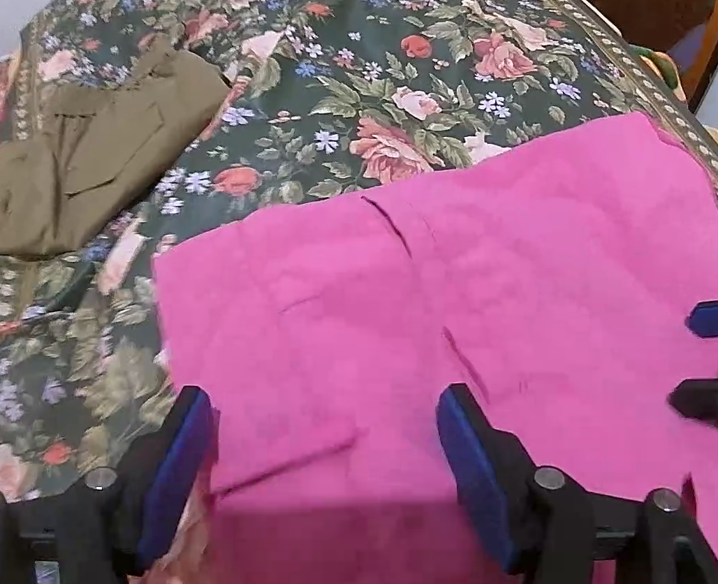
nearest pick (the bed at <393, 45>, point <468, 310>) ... Point <468, 310>
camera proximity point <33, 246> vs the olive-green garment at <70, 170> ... Point <33, 246>
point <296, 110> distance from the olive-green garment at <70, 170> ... 25.1 centimeters
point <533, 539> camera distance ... 6.4 centimeters
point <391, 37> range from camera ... 30.3 centimeters
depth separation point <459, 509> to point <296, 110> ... 14.4 centimeters
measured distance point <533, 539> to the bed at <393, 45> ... 33.6 centimeters
